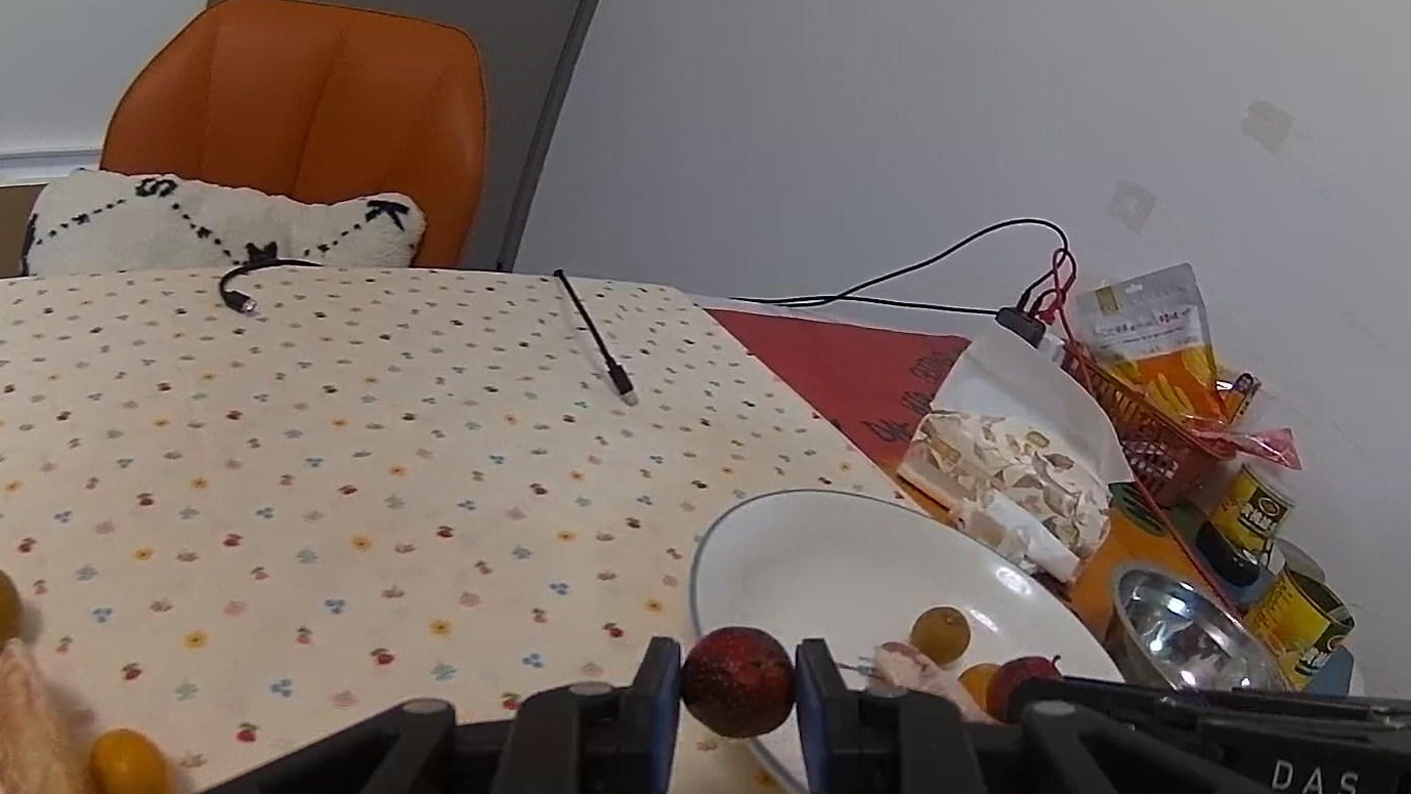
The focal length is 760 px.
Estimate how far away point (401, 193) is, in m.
0.743
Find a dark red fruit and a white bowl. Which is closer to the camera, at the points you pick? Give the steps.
Dark red fruit: pixel (736, 672), depth ≈ 14.6 cm
White bowl: pixel (832, 567), depth ≈ 34.3 cm
Compare the depths: 14.6 < 34.3
Closer: dark red fruit
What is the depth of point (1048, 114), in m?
0.844
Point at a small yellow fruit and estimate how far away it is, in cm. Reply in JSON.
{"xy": [127, 765], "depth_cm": 13.6}
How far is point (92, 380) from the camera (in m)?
0.265
